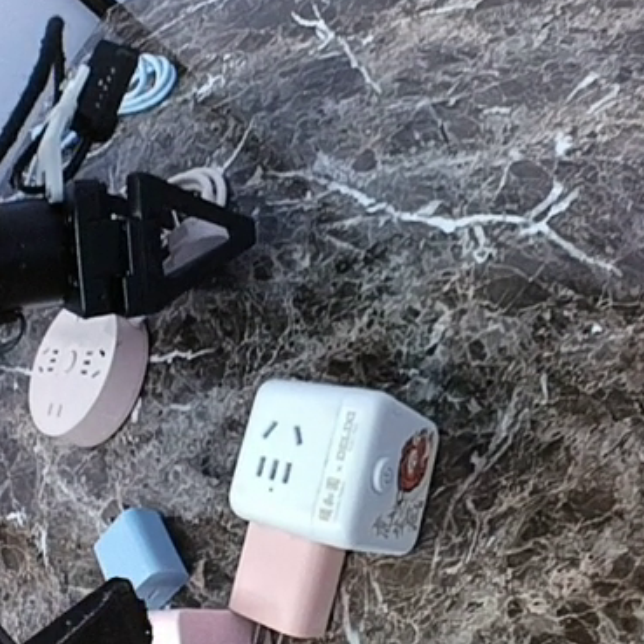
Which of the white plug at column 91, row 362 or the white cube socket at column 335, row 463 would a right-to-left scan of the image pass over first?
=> The white cube socket.
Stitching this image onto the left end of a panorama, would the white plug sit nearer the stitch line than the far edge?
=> No.
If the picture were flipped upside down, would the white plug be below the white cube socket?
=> Yes.
